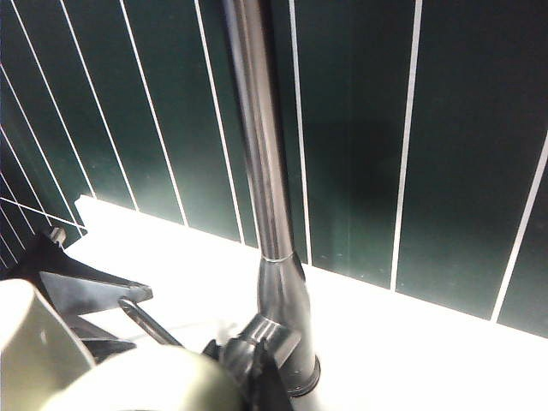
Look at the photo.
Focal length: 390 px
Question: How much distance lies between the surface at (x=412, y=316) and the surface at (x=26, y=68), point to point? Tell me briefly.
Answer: 485 mm or so.

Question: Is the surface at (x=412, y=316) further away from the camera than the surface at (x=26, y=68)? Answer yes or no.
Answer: no

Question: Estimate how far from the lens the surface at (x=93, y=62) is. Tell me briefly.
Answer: Looks like 381 mm.

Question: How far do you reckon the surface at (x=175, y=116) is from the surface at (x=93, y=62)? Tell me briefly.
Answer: It comes to 102 mm.

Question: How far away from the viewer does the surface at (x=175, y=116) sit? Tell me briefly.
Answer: Somewhere near 362 mm.

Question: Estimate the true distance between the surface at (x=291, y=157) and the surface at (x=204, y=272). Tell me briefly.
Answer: 200 mm or so.

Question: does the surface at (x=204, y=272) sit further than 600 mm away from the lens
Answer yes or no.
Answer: no

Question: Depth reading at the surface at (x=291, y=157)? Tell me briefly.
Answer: 316 mm or so.

